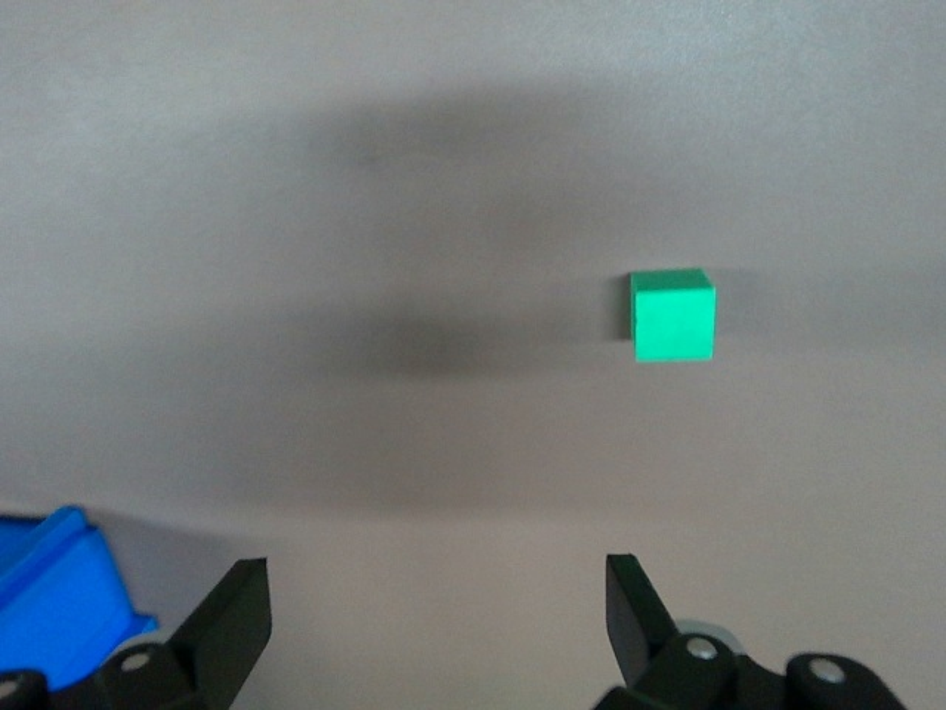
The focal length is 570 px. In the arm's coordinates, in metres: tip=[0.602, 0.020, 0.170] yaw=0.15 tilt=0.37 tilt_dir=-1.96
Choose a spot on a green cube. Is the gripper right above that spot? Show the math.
Green cube: at (671, 302)
Going straight down, the gripper lands at: (514, 336)
Error right in the image ~ 0.076 m
Error up in the image ~ 0.035 m
Image right, in the arm's axes = (cos(yaw), sin(yaw)) = (cos(0.15), sin(0.15)) = (0.989, 0.149)
Image up, in the arm's axes = (-sin(yaw), cos(yaw)) = (-0.149, 0.989)
Move = error right * image right + error up * image up = 0.076 * (0.989, 0.149) + 0.035 * (-0.149, 0.989) = (0.070, 0.046) m
New position = tip + move = (0.602, 0.020) + (0.070, 0.046) = (0.672, 0.066) m
Length of the move = sqrt(0.070**2 + 0.046**2) = 0.084 m
Lined up (within 0.02 m)? 0.084 >= 0.02, so no
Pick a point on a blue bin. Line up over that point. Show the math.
Blue bin: at (67, 613)
Going straight down, the gripper lands at: (514, 336)
Error right in the image ~ -0.319 m
Error up in the image ~ -0.220 m
Image right, in the arm's axes = (cos(yaw), sin(yaw)) = (cos(0.15), sin(0.15)) = (0.989, 0.149)
Image up, in the arm's axes = (-sin(yaw), cos(yaw)) = (-0.149, 0.989)
Move = error right * image right + error up * image up = -0.319 * (0.989, 0.149) + (-0.220) * (-0.149, 0.989) = (-0.283, -0.265) m
New position = tip + move = (0.602, 0.020) + (-0.283, -0.265) = (0.319, -0.245) m
Length of the move = sqrt((-0.283)**2 + (-0.265)**2) = 0.388 m
Lined up before the move (within 0.02 m)? 0.388 >= 0.02, so no
